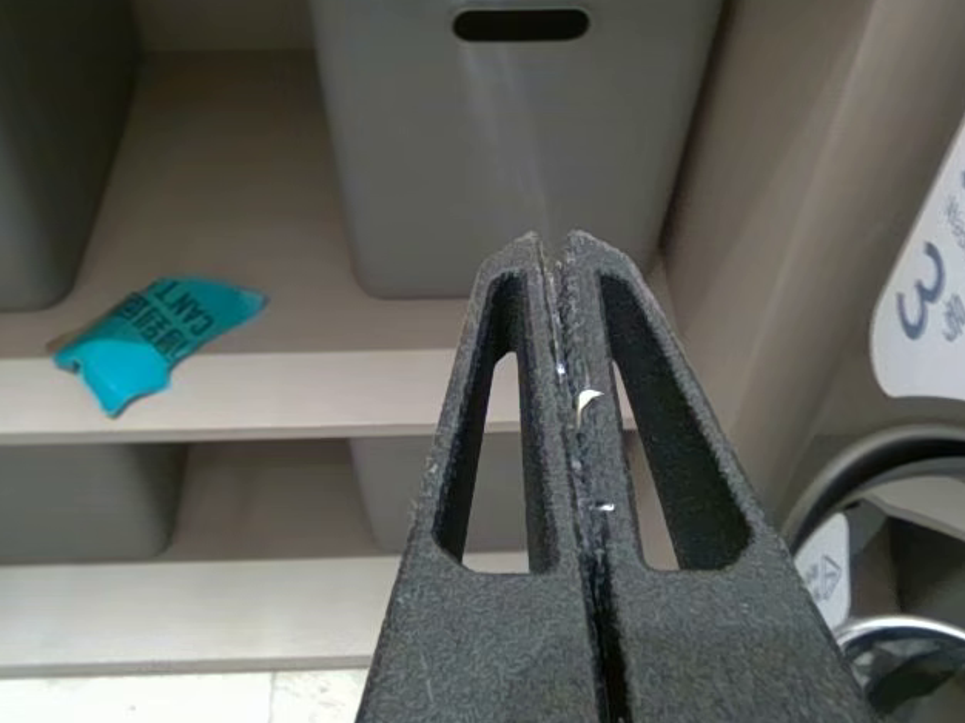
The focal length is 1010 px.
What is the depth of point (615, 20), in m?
0.585
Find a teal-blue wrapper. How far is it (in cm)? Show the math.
Position in the image: (184, 310)
Opposite edges: (88, 387), (221, 284)
Size in the image = √((221 − 88)² + (387 − 284)²) = 168 px
Actual size ≈ 12.2 cm
Distance from the camera = focal length × actual size / size in the image = 1010 × 12.2 / 168 = 73.3 cm
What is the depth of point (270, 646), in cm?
100.3
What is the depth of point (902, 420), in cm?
41.3
